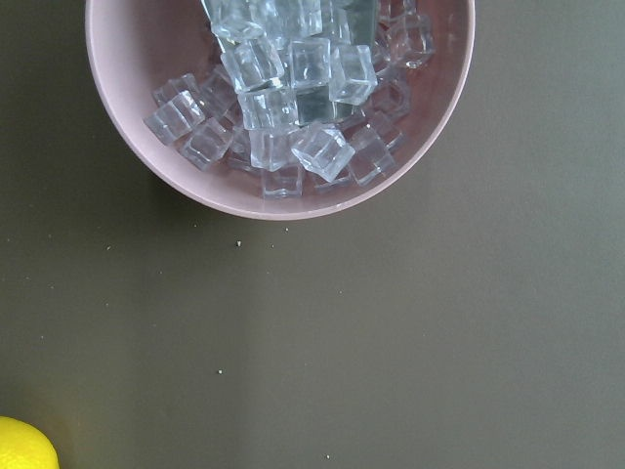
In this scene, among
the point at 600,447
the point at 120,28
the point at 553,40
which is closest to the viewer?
the point at 120,28

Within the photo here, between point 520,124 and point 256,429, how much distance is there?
304mm

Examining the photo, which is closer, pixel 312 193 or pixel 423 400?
pixel 312 193

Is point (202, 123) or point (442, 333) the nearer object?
point (202, 123)

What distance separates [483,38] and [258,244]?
8.70 inches

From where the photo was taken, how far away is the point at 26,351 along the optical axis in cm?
35.2

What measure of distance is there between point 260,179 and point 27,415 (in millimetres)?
269

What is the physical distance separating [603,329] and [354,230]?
0.201 meters

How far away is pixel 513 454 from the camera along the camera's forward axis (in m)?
0.348

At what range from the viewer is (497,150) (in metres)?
0.329

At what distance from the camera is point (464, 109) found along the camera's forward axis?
32.7 cm

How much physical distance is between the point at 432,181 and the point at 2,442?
0.358 m

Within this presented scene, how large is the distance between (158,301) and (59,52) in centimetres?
19.9

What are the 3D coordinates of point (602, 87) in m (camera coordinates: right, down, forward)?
(0.207, -0.105, 0.323)

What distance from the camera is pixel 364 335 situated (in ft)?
1.127

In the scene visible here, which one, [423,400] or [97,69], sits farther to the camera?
[423,400]

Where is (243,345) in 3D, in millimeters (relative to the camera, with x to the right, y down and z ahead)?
(-54, 86, 347)

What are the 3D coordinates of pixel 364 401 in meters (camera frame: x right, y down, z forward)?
(0.039, 0.130, 0.348)

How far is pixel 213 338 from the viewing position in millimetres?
347

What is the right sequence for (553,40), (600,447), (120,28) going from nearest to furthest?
(120,28), (553,40), (600,447)

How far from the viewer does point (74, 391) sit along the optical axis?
0.353 meters

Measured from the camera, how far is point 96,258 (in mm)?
344

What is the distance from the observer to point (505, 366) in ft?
1.125
